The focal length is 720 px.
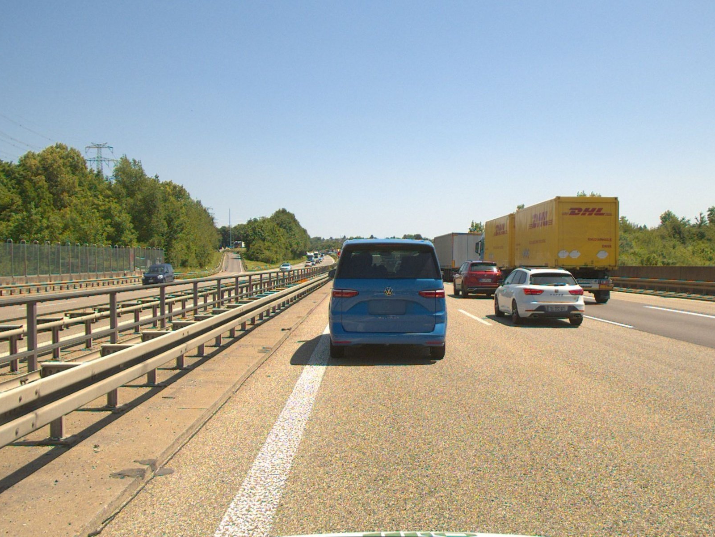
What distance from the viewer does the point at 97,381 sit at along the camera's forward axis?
576 cm

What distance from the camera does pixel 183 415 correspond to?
22.7 feet

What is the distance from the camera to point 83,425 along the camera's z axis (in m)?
6.46

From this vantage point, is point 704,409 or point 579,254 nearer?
point 704,409

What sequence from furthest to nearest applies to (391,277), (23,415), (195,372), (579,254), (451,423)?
(579,254) > (391,277) > (195,372) > (451,423) > (23,415)

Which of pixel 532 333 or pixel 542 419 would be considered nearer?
pixel 542 419

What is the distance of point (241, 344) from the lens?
12.7 m

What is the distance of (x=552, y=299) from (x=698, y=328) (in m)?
3.59

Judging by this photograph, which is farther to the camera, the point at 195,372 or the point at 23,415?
the point at 195,372

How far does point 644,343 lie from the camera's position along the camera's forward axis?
14.0 meters

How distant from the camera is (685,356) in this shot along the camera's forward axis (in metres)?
12.0

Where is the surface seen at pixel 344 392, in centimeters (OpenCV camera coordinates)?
(-16, 140, 856)

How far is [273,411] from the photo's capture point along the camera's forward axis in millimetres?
7519

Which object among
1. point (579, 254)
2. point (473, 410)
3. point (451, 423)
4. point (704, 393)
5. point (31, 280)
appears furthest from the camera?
point (31, 280)

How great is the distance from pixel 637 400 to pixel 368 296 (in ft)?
13.8

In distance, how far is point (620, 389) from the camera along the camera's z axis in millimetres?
8812

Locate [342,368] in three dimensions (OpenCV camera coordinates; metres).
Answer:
(-0.21, 1.38, 10.49)

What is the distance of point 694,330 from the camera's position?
16714 millimetres

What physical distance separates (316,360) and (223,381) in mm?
2591

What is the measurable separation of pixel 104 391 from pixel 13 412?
133 centimetres

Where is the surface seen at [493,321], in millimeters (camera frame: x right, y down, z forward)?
(3562, 1315, 18850)

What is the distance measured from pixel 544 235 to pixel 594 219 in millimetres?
2512

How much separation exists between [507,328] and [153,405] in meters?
11.1
